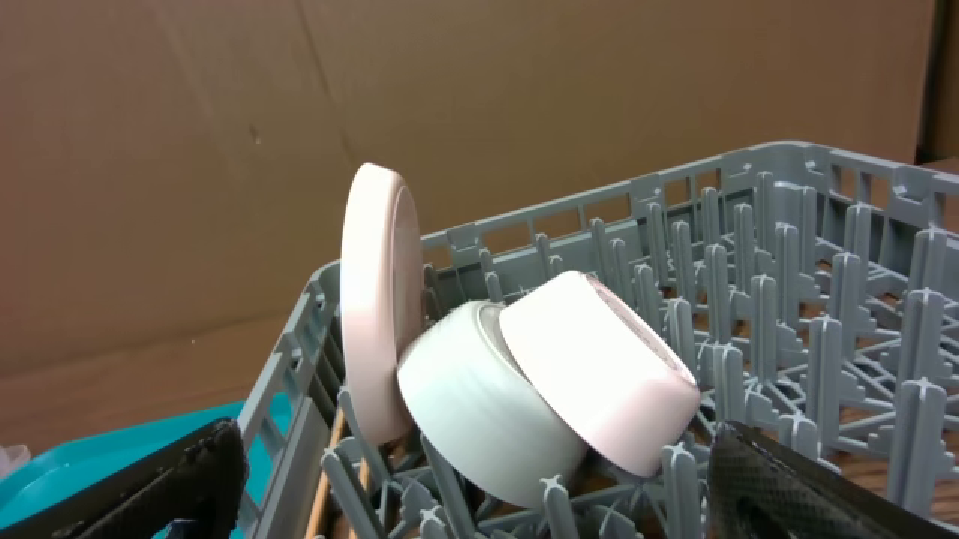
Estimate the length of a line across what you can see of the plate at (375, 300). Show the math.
Actual span ≈ 15.7 cm
Edge pixels: (382, 166), (382, 443)
Span in the image = 443 − 166 = 277 px
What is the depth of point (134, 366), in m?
0.628
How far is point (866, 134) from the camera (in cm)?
55.2
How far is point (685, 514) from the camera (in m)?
0.200
